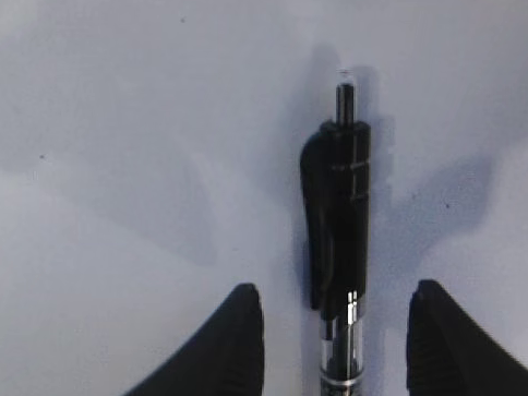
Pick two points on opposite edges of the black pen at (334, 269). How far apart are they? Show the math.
Real size ~ 1.4 cm
Opposite edges: (309, 269), (367, 269)
Size in pixels = 367 - 309 = 58 px
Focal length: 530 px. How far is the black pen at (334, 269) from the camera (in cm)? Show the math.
Distance = focal length * real size / size in pixels = 530 * 1.4 / 58 = 12.8 cm
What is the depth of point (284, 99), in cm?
12.1
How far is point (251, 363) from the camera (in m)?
0.10
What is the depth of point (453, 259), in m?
0.14
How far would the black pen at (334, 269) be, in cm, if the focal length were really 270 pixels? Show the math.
Distance = focal length * real size / size in pixels = 270 * 1.4 / 58 = 6.5 cm
